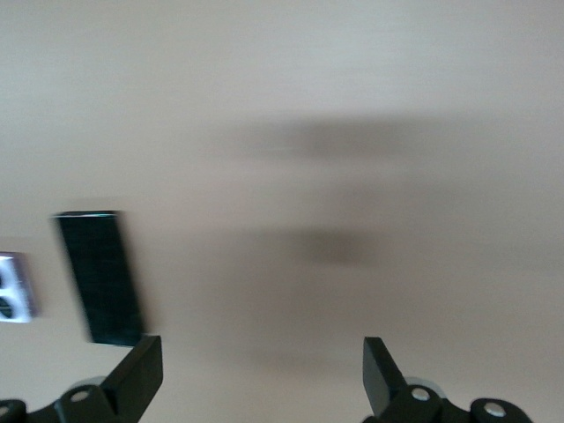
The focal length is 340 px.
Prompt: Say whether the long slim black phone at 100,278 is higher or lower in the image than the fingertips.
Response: higher

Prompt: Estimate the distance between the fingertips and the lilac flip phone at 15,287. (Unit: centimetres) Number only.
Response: 37.3

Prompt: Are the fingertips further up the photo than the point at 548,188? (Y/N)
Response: N

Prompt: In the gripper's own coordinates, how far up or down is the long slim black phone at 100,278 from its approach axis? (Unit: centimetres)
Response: 2.1 down

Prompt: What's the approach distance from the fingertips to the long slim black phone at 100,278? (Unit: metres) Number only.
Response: 0.193

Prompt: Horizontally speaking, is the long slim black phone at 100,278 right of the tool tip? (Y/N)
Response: N

